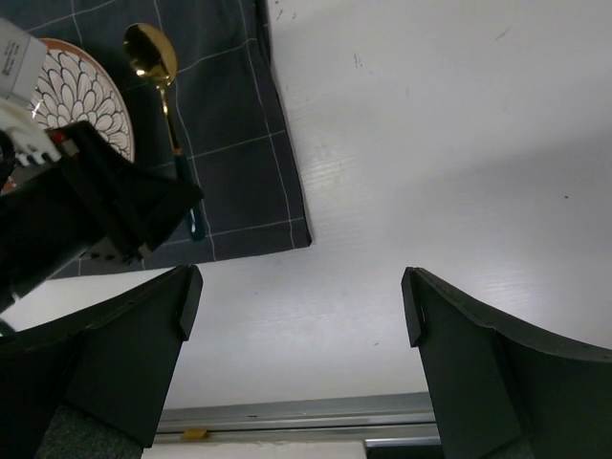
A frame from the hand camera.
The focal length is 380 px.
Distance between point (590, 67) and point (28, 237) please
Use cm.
41.7
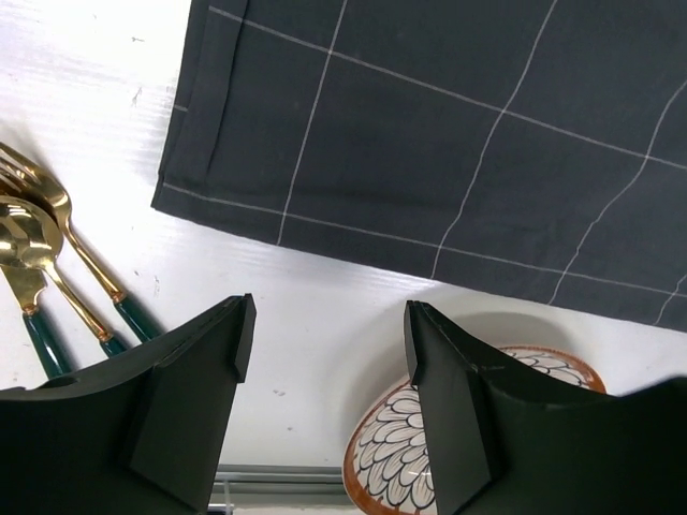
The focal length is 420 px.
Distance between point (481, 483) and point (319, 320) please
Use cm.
21.3
